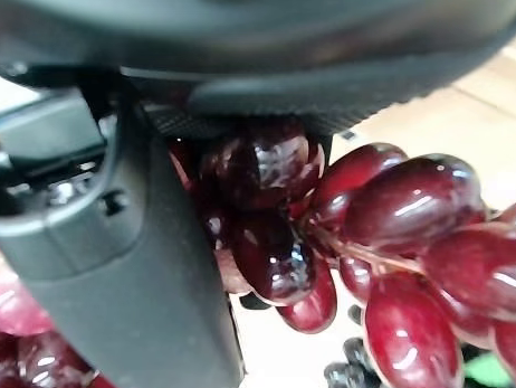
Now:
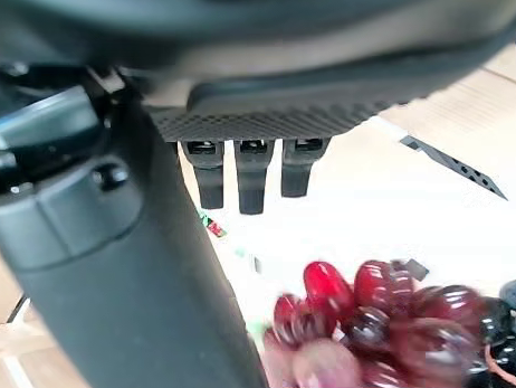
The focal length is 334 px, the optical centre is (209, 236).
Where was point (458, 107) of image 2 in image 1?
hidden
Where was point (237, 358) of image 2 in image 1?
on the gripper
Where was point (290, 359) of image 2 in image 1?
hidden
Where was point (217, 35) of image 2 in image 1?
on the gripper
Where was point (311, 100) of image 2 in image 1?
on the gripper
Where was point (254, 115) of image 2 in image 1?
on the gripper
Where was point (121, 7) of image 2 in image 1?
on the gripper
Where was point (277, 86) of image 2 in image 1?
on the gripper
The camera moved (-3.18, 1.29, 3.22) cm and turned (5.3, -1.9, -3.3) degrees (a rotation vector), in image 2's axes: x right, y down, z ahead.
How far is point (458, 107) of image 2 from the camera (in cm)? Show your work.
Same point in image 1: hidden, so can't triangulate
Depth by eye ≈ 18.0 cm
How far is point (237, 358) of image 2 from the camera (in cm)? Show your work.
Same point in image 1: it moves with the camera, so can't triangulate
Depth by eye ≈ 7.4 cm
